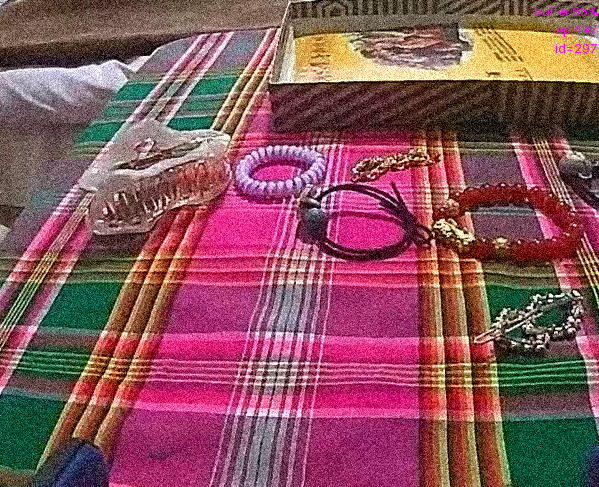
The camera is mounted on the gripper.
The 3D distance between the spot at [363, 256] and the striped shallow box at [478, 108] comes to 16.3 centimeters.
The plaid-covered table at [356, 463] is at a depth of 18.8 centimeters.
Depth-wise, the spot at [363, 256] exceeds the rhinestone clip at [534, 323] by 4.5 centimeters.
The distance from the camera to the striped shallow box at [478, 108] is 36.9 centimeters.
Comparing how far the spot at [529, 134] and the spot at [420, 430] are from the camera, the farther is the spot at [529, 134].
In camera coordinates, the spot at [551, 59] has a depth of 46.7 centimeters.
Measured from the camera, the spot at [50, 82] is 62.5 centimeters away.
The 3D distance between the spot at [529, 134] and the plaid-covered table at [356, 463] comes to 27.0 centimeters.
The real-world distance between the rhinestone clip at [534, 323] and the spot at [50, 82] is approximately 60.7 centimeters.
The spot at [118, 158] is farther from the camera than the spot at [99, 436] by 10.8 centimeters.
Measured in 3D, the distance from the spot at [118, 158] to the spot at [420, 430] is 22.1 centimeters.
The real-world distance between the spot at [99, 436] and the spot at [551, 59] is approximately 47.0 centimeters.
